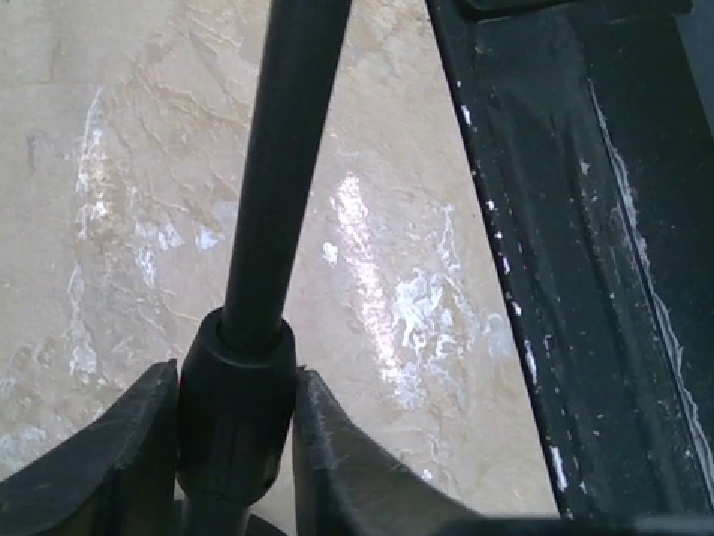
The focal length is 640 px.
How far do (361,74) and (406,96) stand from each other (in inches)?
0.91

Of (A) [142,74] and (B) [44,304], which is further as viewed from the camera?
(A) [142,74]

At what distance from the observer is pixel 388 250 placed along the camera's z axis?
0.943 ft

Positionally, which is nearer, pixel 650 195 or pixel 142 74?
pixel 142 74

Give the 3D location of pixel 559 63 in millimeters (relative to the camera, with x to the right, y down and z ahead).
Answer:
(93, -95, 315)

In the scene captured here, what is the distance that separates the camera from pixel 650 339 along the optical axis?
0.298 metres

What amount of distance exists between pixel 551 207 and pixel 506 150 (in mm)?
33

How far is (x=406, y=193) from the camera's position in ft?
0.966

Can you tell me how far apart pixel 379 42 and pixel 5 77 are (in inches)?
6.73

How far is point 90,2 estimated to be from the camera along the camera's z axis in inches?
11.08

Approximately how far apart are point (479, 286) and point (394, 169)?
0.064 meters

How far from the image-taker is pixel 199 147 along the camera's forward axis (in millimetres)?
279

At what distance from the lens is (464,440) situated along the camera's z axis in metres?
0.278

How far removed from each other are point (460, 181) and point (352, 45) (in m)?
0.081

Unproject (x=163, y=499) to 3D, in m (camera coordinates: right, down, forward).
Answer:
(-0.031, 0.037, 0.099)

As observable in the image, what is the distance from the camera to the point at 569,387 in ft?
0.947

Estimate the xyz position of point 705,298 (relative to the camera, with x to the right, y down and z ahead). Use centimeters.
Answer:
(15.2, 1.4, 30.5)

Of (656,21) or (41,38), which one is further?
(656,21)

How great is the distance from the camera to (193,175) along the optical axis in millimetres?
276

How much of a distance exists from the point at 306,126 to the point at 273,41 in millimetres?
13

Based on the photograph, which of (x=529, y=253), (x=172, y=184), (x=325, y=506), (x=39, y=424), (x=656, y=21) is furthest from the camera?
(x=656, y=21)

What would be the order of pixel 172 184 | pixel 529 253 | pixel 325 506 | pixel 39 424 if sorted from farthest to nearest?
pixel 529 253 > pixel 172 184 > pixel 39 424 > pixel 325 506

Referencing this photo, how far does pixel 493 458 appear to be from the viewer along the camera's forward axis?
279 mm
